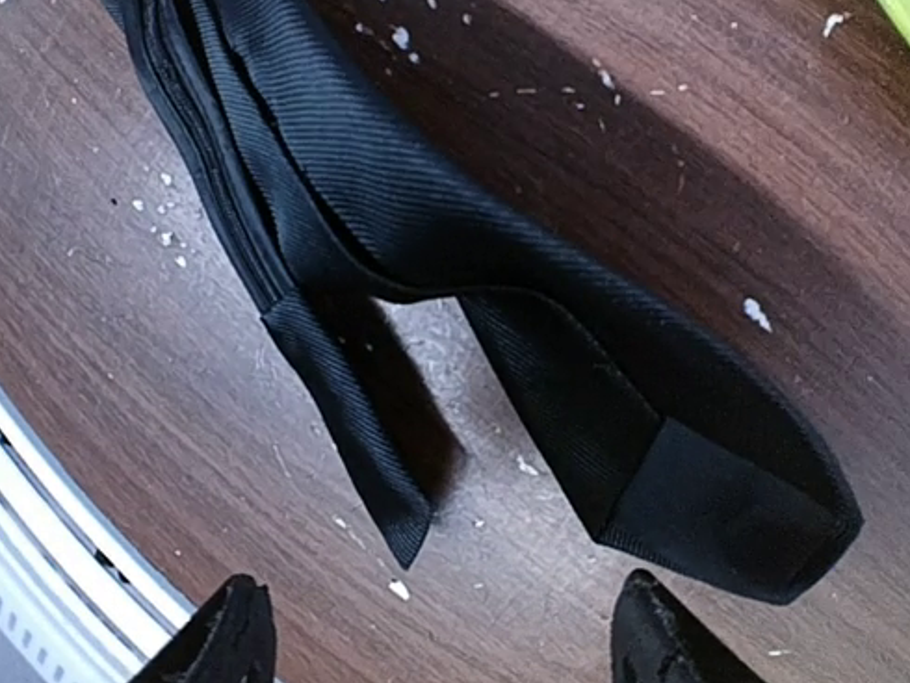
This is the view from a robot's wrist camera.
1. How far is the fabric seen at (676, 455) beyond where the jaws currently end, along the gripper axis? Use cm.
4 centimeters
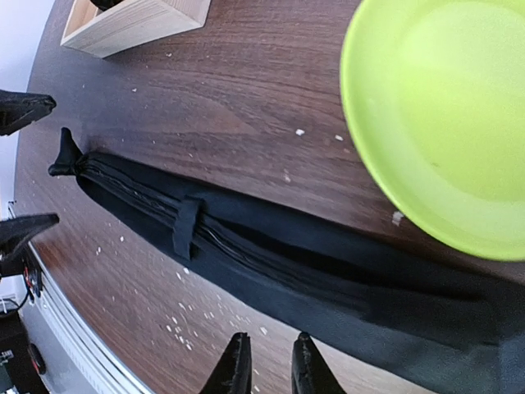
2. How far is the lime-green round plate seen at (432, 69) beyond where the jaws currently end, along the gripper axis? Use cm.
6 centimeters
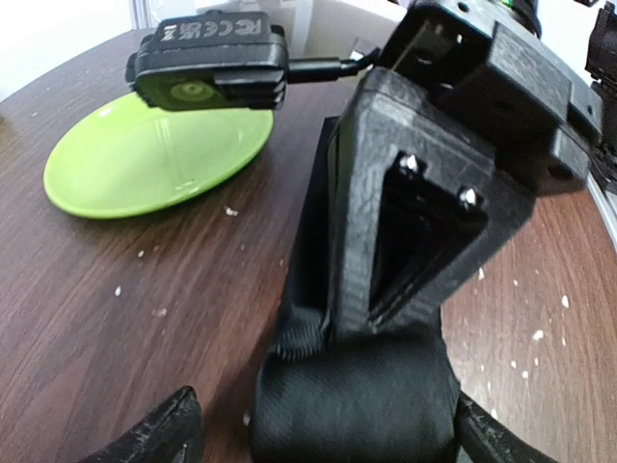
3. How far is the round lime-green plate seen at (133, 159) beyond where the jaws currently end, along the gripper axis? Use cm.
12 centimeters
